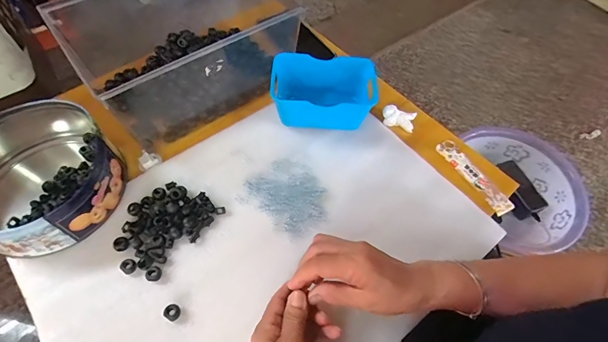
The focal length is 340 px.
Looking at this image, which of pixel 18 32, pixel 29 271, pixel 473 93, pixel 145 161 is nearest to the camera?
pixel 29 271

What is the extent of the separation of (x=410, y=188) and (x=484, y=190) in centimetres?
10.7

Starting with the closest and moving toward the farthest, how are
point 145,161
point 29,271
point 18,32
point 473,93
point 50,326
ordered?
1. point 50,326
2. point 29,271
3. point 145,161
4. point 18,32
5. point 473,93

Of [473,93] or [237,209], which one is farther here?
[473,93]

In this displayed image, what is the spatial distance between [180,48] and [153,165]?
20.6 cm

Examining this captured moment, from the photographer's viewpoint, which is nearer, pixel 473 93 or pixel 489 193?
pixel 489 193

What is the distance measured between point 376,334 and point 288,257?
0.13 metres

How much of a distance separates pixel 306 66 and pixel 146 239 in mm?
339

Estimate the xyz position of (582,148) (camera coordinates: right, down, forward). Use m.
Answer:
(0.960, -0.079, 1.184)

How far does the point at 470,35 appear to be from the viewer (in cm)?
135.0

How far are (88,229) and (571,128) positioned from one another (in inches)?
57.64

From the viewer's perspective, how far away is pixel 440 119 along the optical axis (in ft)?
4.05

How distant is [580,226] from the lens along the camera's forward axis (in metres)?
0.70

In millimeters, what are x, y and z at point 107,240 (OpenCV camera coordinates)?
(-251, 88, 439)

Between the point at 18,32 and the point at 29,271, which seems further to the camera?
the point at 18,32

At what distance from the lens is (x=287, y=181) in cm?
48.6

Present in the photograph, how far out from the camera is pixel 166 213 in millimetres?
432

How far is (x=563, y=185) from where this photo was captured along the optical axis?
771 millimetres

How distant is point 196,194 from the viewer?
47.8 cm

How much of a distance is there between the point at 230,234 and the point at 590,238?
1.10 m

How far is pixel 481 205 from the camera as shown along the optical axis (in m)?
0.49

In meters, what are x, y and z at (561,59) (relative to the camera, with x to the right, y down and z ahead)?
(1.007, -0.436, 1.346)

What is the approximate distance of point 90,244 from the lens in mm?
436
